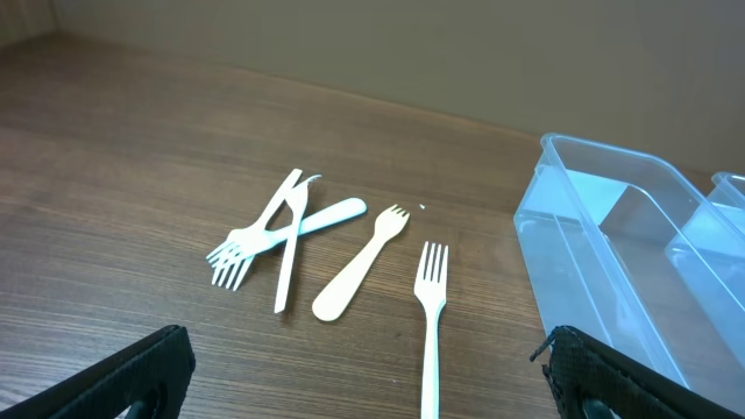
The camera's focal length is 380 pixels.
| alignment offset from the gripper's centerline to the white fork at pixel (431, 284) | 1.9 inches to the right, 4.8 inches down. |
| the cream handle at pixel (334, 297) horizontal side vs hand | Left. |
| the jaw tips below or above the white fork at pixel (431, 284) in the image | Below. |
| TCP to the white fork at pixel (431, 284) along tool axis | 7.4 inches. |
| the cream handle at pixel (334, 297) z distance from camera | 11.3 inches. |
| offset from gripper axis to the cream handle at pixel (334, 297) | 1.2 inches to the left, 4.5 inches down. |
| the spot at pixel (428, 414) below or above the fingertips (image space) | Below. |
